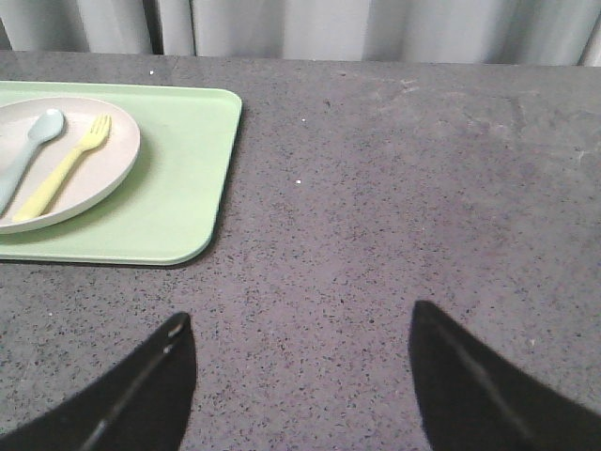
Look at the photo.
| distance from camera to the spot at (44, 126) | 50.2 cm |
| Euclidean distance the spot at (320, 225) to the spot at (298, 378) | 14.4 cm |
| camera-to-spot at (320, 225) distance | 41.1 cm |
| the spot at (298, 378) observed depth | 30.8 cm |
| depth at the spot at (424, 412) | 10.5 cm |
